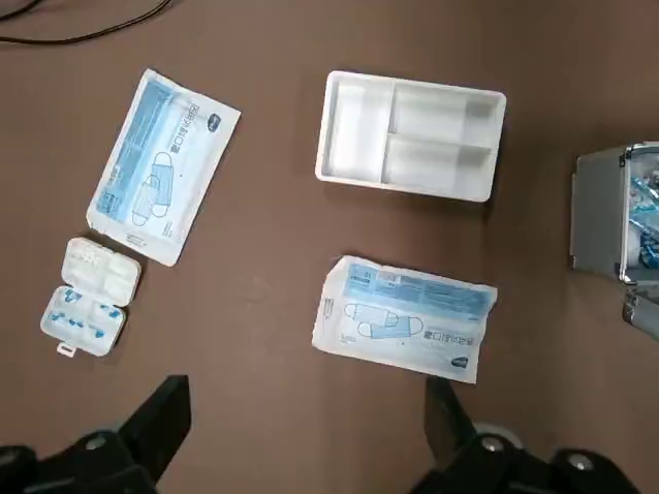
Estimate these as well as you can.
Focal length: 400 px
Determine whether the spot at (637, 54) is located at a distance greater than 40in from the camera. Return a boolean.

false

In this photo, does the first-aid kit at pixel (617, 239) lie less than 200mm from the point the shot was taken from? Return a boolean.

false

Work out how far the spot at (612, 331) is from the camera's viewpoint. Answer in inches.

The depth is 22.4in.

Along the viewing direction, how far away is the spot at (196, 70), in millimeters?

Depth: 566mm.

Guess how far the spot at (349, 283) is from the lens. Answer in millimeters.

That's 566mm.

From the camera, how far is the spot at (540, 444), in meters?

0.586m, roughly.

